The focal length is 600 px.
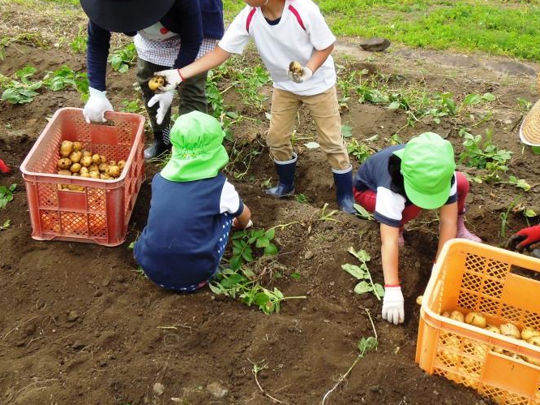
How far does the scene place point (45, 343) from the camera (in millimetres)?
2904

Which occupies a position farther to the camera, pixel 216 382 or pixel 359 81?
pixel 359 81

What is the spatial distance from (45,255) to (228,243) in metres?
1.02

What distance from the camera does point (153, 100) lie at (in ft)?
12.3

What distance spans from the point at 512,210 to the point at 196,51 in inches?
88.3

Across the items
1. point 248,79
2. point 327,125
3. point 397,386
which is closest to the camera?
point 397,386

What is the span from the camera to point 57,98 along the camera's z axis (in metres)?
5.18

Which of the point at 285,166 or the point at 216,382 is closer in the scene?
the point at 216,382

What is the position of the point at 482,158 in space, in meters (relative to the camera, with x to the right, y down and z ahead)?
(1.56, -0.32, 4.33)

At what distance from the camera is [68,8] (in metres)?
7.63

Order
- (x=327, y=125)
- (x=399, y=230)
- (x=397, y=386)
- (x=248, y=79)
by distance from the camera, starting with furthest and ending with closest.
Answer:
(x=248, y=79), (x=327, y=125), (x=399, y=230), (x=397, y=386)

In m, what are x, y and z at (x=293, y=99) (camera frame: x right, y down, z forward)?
(0.15, -0.64, 3.67)

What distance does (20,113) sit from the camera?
503 cm

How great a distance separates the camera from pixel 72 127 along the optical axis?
12.9 ft

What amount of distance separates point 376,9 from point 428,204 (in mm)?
5775

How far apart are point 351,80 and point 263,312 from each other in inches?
121

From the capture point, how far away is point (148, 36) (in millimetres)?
3833

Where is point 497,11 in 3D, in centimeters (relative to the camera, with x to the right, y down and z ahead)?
(298, -249, 759)

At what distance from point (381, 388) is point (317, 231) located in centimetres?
122

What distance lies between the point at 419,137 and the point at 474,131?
2.17 m

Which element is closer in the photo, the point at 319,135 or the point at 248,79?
the point at 319,135

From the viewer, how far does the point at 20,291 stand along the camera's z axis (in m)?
3.18

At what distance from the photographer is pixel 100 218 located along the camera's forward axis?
11.1 ft
